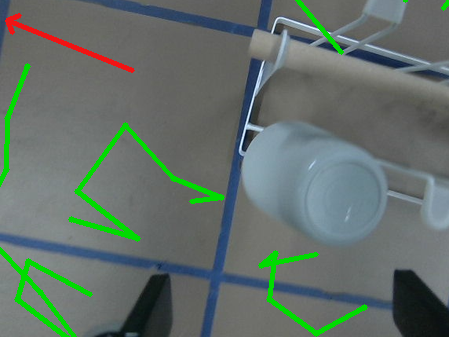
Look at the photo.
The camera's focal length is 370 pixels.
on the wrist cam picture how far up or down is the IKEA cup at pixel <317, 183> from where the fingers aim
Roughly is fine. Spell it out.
up four centimetres
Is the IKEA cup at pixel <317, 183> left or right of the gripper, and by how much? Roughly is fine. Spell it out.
right two centimetres
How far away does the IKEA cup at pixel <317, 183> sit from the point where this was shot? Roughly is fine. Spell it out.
nineteen centimetres
